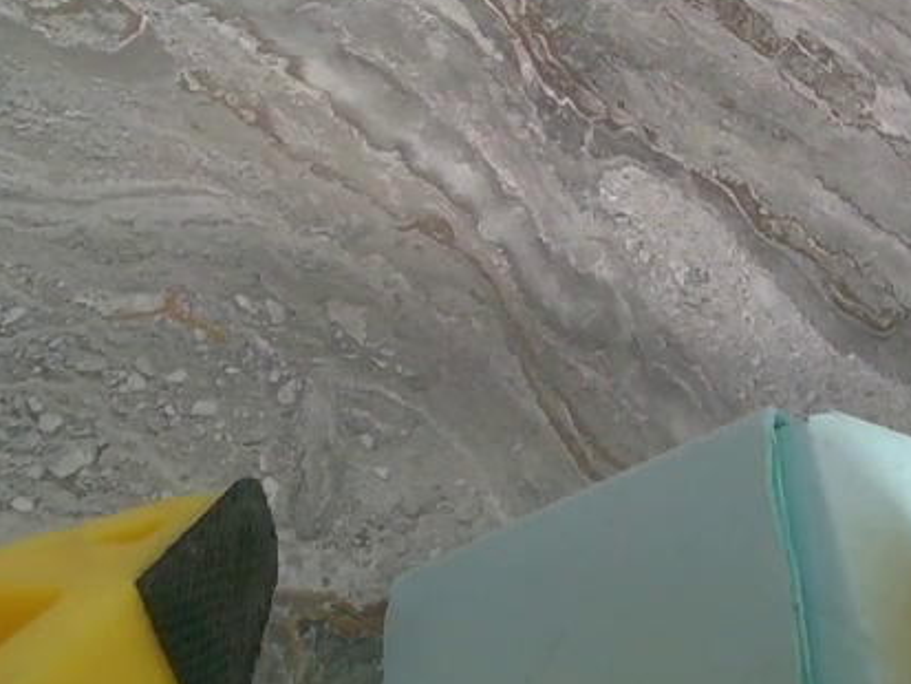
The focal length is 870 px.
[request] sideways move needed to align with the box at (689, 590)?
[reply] Right by 1.0 cm
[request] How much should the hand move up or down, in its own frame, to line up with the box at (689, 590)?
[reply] Down by 1.0 cm
